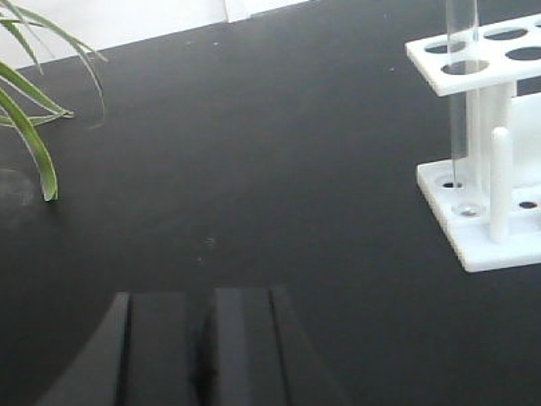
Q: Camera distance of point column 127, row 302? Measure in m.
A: 0.110 m.
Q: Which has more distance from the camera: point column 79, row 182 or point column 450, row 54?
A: Point column 79, row 182.
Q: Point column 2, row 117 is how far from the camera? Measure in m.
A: 0.625 m.
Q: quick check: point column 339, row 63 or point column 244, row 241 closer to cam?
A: Point column 244, row 241.
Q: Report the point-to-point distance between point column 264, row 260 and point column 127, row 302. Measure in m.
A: 0.291 m.
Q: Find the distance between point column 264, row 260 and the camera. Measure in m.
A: 0.400 m.
